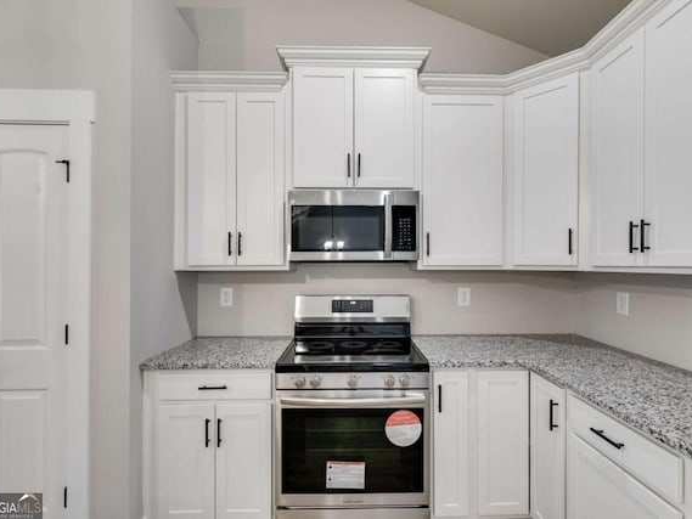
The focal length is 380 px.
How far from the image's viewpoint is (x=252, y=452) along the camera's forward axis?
1886mm

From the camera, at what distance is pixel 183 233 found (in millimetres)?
2226

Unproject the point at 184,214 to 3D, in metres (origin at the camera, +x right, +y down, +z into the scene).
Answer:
(-0.95, -0.26, 2.23)

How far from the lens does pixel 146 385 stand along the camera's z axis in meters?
1.88

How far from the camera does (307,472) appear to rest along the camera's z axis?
1884 mm

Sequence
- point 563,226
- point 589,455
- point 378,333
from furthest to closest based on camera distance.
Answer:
point 378,333, point 563,226, point 589,455

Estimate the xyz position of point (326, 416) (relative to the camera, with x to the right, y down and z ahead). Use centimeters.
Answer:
(-10, 78, 188)

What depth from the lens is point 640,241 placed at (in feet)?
5.02

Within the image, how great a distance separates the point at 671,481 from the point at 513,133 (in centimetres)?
179

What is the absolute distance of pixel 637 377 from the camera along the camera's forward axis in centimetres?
157

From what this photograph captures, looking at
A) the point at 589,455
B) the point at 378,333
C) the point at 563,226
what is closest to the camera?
the point at 589,455

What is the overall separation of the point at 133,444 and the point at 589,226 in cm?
250

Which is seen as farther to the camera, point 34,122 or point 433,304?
point 433,304

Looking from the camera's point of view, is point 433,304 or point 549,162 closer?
point 549,162

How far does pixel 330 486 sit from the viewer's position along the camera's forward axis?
1873 millimetres

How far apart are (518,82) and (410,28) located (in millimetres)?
925

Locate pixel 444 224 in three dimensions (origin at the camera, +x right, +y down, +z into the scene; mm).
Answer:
(590, -211, 2238)

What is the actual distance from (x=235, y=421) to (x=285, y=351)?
1.42 feet

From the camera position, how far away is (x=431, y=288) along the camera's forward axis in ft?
8.39

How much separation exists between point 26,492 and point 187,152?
6.01 ft

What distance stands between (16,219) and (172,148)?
2.66 ft

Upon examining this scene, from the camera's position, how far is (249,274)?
2550 millimetres
